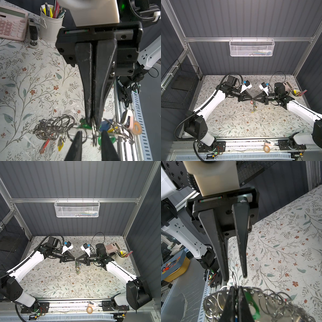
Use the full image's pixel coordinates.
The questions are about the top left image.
Q1. Q: in the gripper's own frame, how should the end effector translate to align with the black stapler at pixel (33, 33)? Use a full sentence.
A1. Move 8.6 inches to the left and 1.6 inches up to align with the black stapler at pixel (33, 33).

Q2. Is the black stapler at pixel (33, 33) still farther away than 9 inches along the line the tool tip is pointing? Return a boolean.
A2. true

